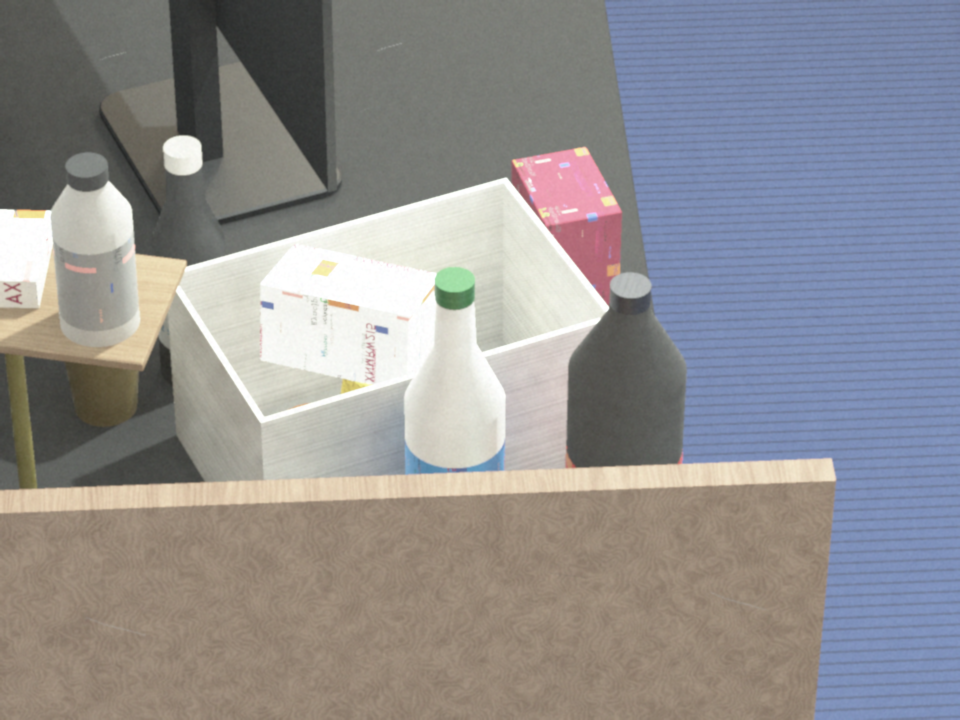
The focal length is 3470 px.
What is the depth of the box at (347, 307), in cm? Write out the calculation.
Actual size ≈ 9.6 cm
Endpoints: (334, 375), (358, 258)
Apparent size = √((358 − 334)² + (375 − 258)²) = 119 px
Depth = focal length × actual size / apparent size = 3470 × 9.6 / 119 = 279.9 cm
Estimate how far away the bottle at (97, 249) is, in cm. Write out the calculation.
Actual size ≈ 5.8 cm
Endpoints: (53, 253), (133, 246)
Apparent size = √((133 − 53)² + (253 − 246)²) = 80 px
Depth = focal length × actual size / apparent size = 3470 × 5.8 / 80 = 251.6 cm
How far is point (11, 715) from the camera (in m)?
2.137
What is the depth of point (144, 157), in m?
3.143
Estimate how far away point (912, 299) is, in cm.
439.3
